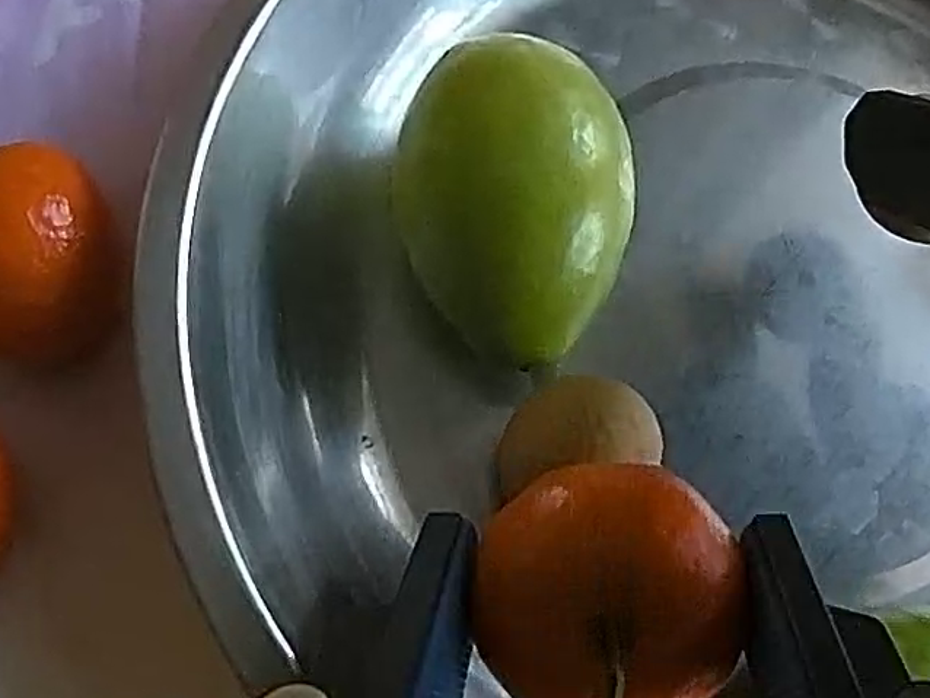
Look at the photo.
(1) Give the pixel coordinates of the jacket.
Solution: I'd need a view that shows the jacket, and this one doesn't.
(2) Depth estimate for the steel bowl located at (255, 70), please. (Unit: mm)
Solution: About 134 millimetres from the camera.
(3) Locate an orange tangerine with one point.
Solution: (608, 617)
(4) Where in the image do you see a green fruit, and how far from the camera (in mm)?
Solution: (518, 194), 133 millimetres
